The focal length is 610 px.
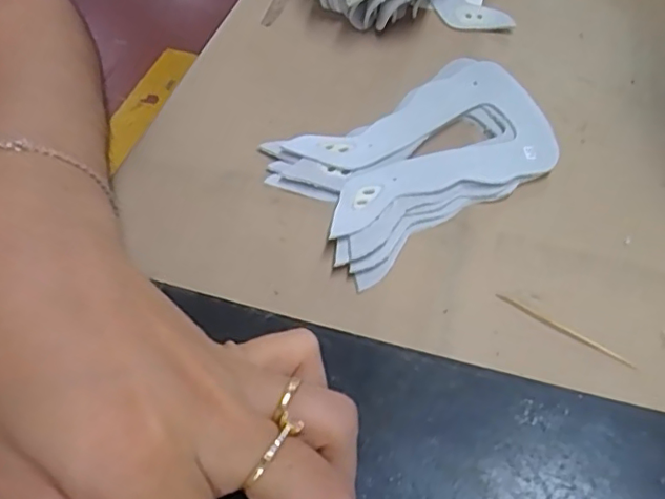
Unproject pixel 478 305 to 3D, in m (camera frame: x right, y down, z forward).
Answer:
(0.062, 0.024, 0.258)

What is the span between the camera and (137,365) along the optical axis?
15.5cm

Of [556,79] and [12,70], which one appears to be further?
[556,79]

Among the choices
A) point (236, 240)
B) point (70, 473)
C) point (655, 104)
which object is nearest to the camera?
point (70, 473)

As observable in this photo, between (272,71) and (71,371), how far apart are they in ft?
0.777

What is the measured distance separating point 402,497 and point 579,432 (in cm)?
6.3

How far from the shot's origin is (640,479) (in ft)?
0.630

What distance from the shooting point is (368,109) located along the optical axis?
0.340 meters

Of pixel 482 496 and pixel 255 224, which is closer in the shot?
pixel 482 496

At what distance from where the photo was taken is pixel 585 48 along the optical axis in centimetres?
36.4

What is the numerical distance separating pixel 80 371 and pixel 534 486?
0.139m

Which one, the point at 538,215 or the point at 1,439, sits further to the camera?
the point at 538,215

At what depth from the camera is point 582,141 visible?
0.315 meters

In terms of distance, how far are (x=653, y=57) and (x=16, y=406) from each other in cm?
37.2

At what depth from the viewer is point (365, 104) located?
13.48 inches

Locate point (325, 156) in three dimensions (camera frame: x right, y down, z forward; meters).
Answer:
(-0.003, -0.046, 0.295)

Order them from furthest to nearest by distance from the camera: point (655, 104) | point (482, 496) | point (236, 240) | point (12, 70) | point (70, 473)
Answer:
point (655, 104) → point (236, 240) → point (12, 70) → point (482, 496) → point (70, 473)

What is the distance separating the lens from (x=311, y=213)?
0.290 metres

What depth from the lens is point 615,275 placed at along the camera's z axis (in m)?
0.264

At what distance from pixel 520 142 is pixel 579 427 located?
149 millimetres

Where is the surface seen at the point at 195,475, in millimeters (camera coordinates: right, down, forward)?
(-33, 55, 151)

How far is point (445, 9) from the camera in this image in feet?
1.257

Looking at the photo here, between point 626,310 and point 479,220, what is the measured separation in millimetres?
74
